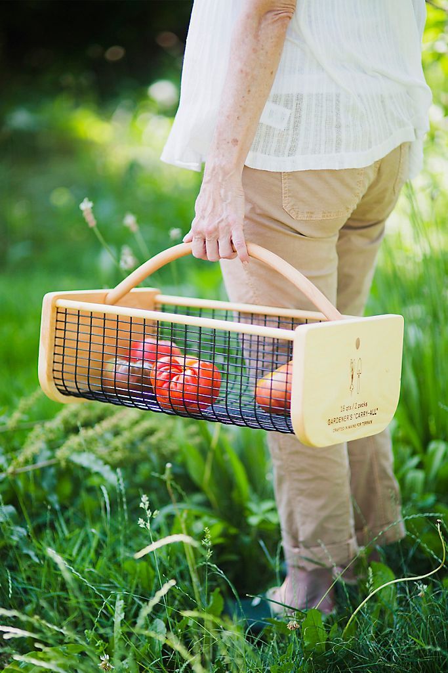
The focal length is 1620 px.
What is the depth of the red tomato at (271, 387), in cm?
241.7
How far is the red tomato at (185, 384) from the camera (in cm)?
244.8
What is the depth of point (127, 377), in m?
2.533
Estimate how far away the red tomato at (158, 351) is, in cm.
252.9
